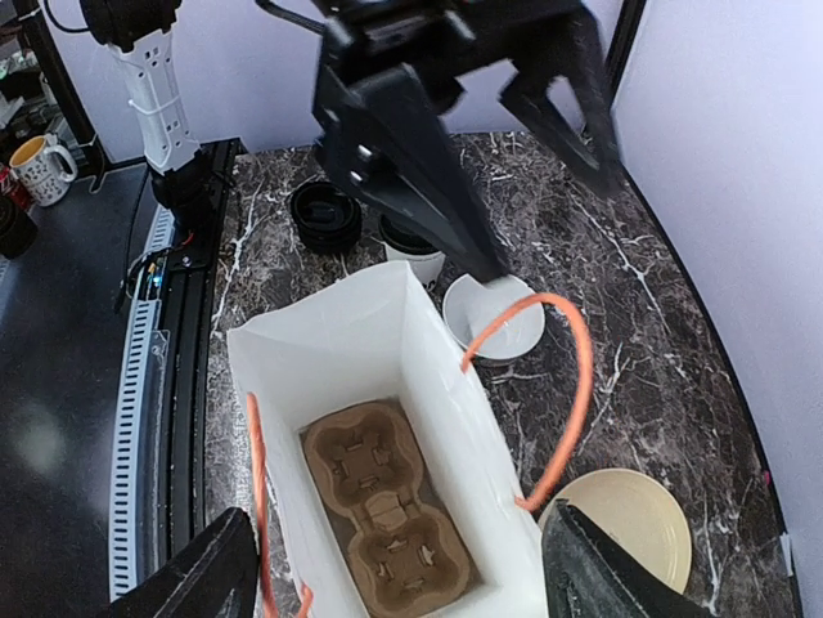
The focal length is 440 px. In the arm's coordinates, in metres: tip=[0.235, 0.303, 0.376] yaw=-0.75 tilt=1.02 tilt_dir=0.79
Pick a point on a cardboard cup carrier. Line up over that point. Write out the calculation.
Cardboard cup carrier: at (374, 502)
Going straight down, the gripper lands at: (387, 557)
Offset right in the image ≈ -0.012 m
Offset up in the image ≈ 0.056 m
Image right, in the arm's axes = (cos(yaw), sin(yaw)) = (cos(-0.75), sin(-0.75)) = (0.732, -0.682)
Image up, in the arm's axes = (-sin(yaw), cos(yaw)) = (0.682, 0.732)
Move = offset right × image right + offset up × image up = -0.012 × (0.732, -0.682) + 0.056 × (0.682, 0.732) = (0.029, 0.049) m
New position = tip + move = (0.235, 0.303) + (0.029, 0.049) = (0.264, 0.352) m
Length of the move = √(0.029² + 0.049²) = 0.057 m
Lined up already (within 0.02 m)? 0.057 ≥ 0.02, so no
